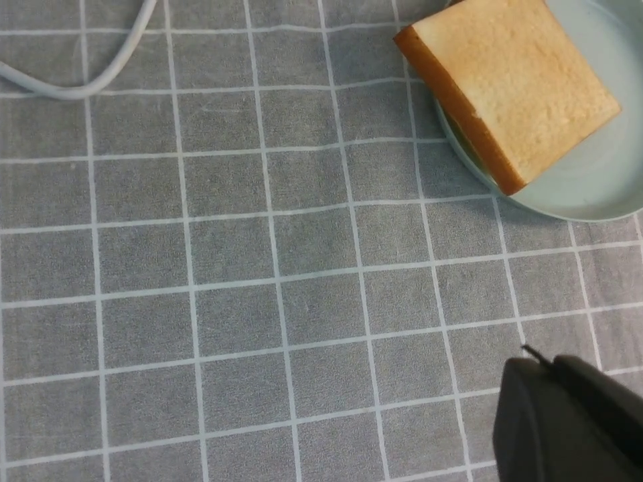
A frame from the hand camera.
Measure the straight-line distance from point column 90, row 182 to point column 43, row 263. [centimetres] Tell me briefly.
The estimated distance from point column 43, row 263 to point column 90, row 182 is 4.9 centimetres.

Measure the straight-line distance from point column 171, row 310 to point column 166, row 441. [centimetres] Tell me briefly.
The estimated distance from point column 166, row 441 to point column 171, row 310 is 6.6 centimetres.

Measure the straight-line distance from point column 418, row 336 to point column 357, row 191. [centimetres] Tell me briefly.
The estimated distance from point column 357, row 191 to point column 418, row 336 is 9.4 centimetres.

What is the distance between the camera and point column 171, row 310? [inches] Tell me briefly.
Point column 171, row 310 has a depth from the camera of 12.6 inches.

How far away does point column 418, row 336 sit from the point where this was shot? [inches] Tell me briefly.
The estimated depth of point column 418, row 336 from the camera is 14.0 inches.

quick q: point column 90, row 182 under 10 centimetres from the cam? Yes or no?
no

